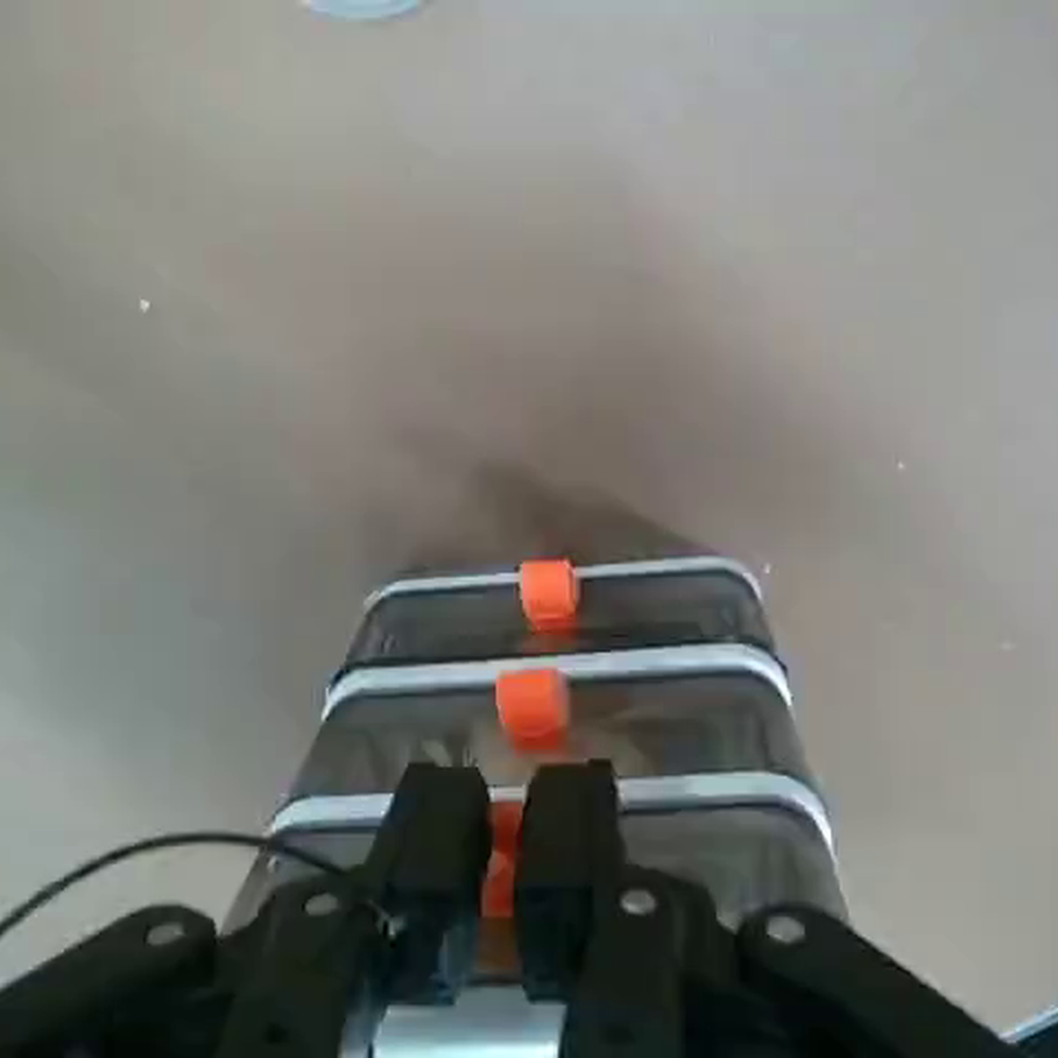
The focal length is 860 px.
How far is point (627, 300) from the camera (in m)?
0.237
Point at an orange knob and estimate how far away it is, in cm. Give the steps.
Position in the image: (532, 702)
Opposite edges: (533, 668), (533, 754)
Apparent size = 754 - 668 = 86 px
True size ~ 2.1 cm
Depth = focal length * true size / apparent size = 860 * 2.1 / 86 = 21.0 cm
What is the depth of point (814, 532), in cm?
26.8
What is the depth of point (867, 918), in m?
0.350
